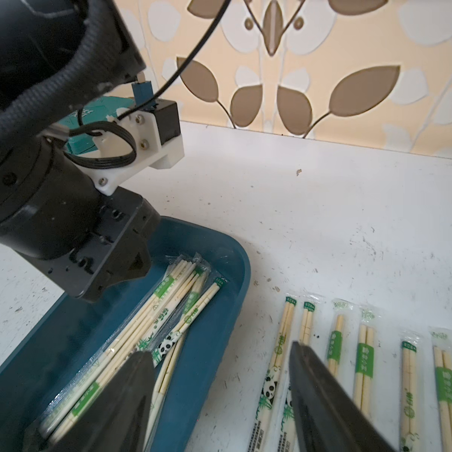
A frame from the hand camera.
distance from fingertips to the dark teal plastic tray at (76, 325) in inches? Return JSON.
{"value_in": 9.3}
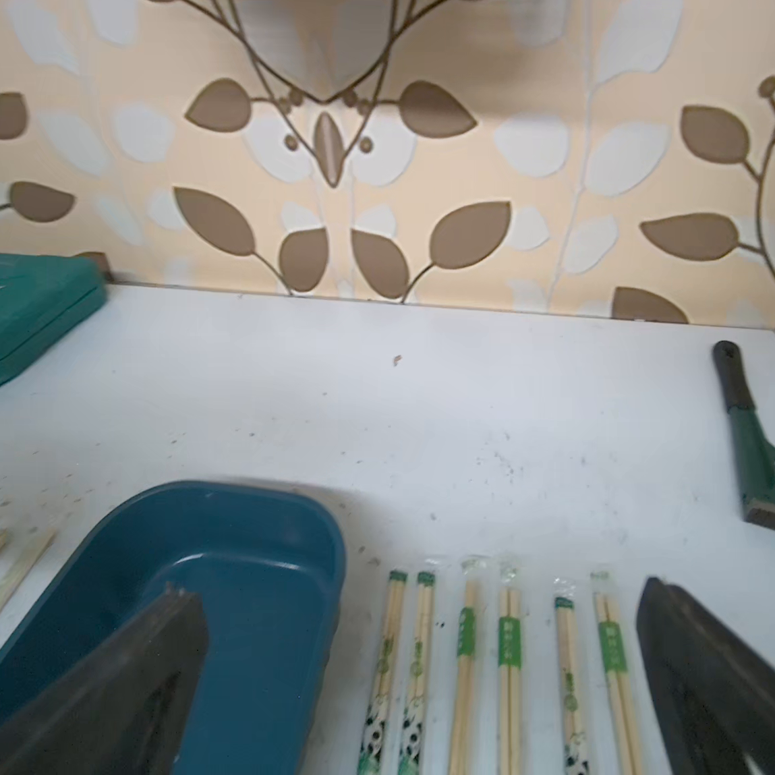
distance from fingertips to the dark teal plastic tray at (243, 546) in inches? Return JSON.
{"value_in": 10.9}
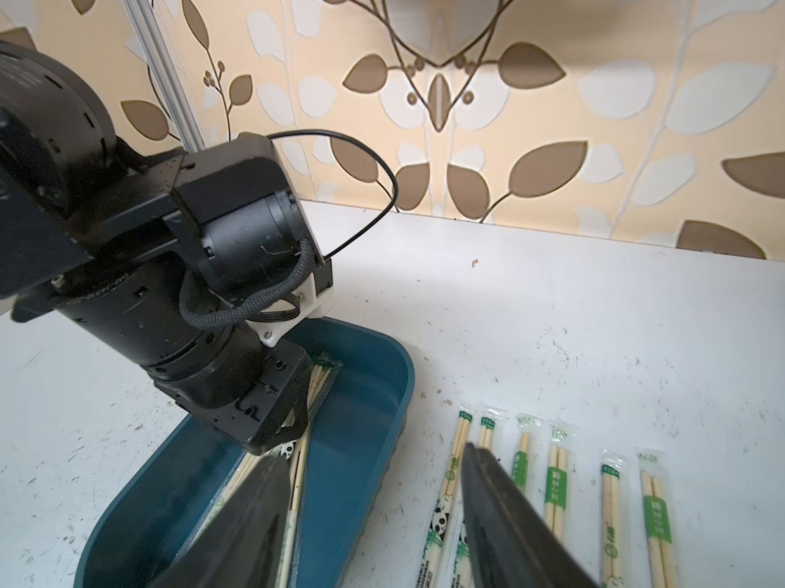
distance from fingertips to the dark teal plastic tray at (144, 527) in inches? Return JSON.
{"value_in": 10.3}
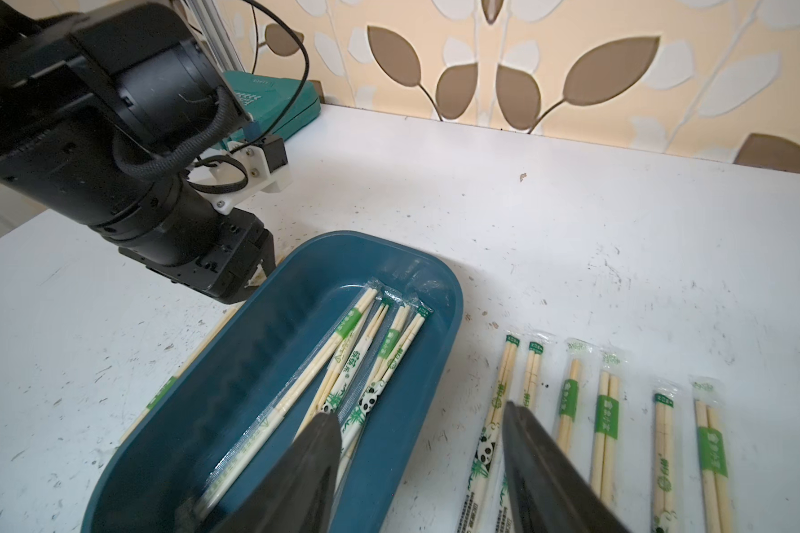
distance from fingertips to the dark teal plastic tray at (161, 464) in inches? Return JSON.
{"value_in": 8.8}
